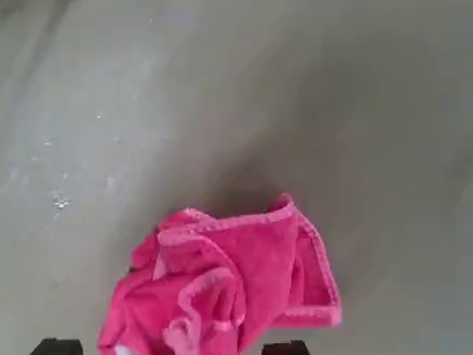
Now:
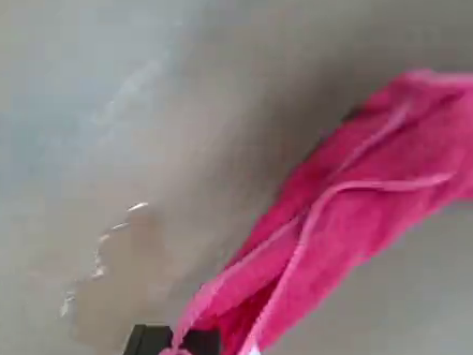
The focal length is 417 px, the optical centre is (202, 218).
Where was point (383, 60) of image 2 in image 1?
[141, 206]
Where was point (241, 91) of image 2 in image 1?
[7, 261]
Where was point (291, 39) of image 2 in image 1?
[36, 204]
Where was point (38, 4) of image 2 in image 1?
out of view
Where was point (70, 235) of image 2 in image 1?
out of view
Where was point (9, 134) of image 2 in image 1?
out of view
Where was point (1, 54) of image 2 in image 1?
out of view
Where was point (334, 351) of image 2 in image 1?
out of view
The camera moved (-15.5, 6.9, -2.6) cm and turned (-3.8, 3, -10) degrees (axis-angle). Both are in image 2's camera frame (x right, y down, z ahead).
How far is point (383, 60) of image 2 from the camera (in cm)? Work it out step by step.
Match in image 1: (141, 206)
Lens distortion: small
Without the rotation = (141, 206) rotated by (3.8, -3, 10) degrees = (124, 166)
Parallax in x = 124 - 383 = -259 px
Pixels from centre = 124 - 202 = -78 px
Depth = (focal length * move right - pixels from centre * move ahead) / parallax = (417 * (-15.5) - (-78) * (-2.6)) / (-259) = (-6463.5 - 202.8) / (-259) = -6666.3 / (-259) = 25.7 cm
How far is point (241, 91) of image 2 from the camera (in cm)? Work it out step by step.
Match in image 1: (7, 261)
Lens distortion: small
Without the rotation = (7, 261) rotated by (3.8, -3, 10) degrees = (-22, 197)
Parallax in x = -22 - 241 = -263 px
Pixels from centre = -22 - 202 = -224 px
Depth = (focal length * move right - pixels from centre * move ahead) / parallax = (417 * (-15.5) - (-224) * (-2.6)) / (-263) = (-6463.5 - 582.4) / (-263) = -7045.9 / (-263) = 26.8 cm
